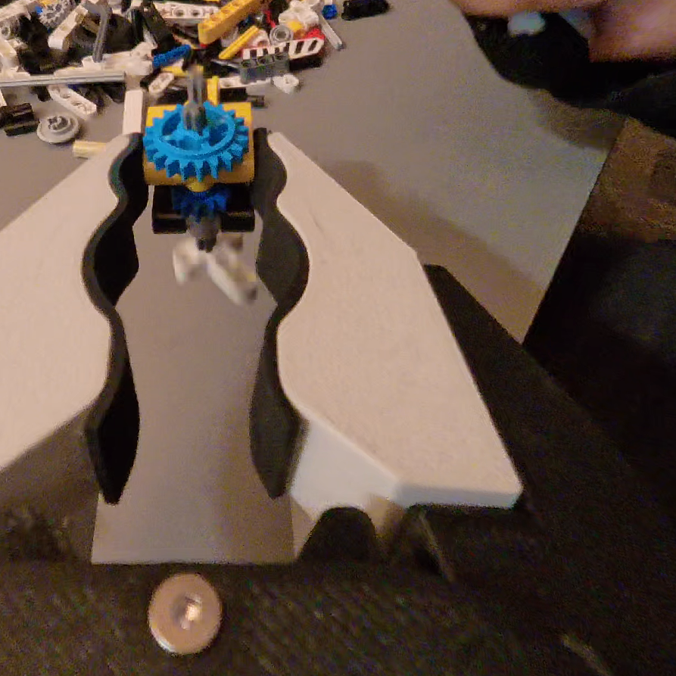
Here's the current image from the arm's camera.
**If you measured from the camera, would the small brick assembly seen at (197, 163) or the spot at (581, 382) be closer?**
small brick assembly seen at (197, 163)

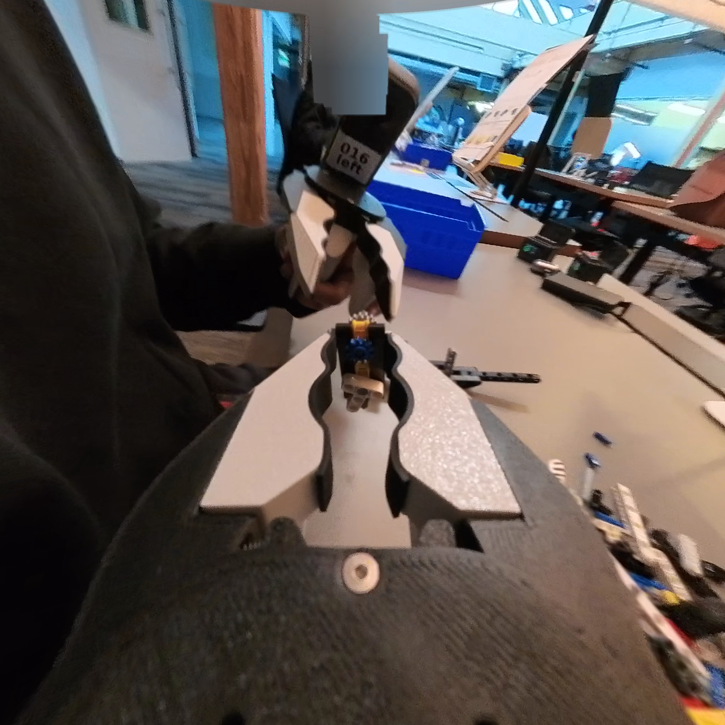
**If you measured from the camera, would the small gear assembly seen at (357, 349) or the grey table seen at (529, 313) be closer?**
small gear assembly

